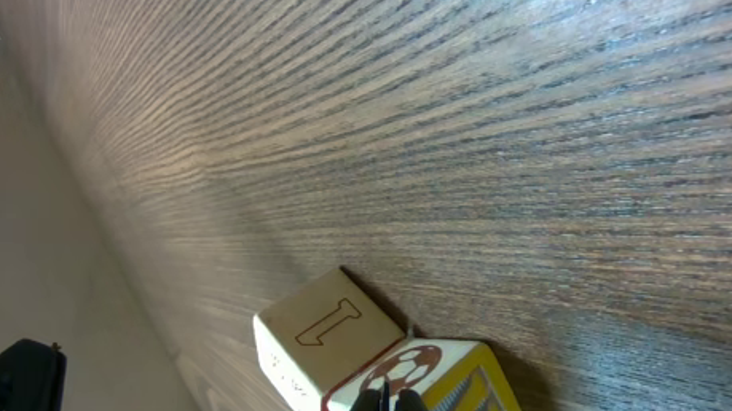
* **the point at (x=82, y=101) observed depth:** 0.332 meters
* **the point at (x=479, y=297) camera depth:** 0.102 meters
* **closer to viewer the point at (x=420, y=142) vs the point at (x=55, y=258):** The point at (x=420, y=142)
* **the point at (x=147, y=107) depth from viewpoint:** 0.225 meters
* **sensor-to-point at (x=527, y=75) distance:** 0.071 meters
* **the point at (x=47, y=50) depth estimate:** 0.347 meters
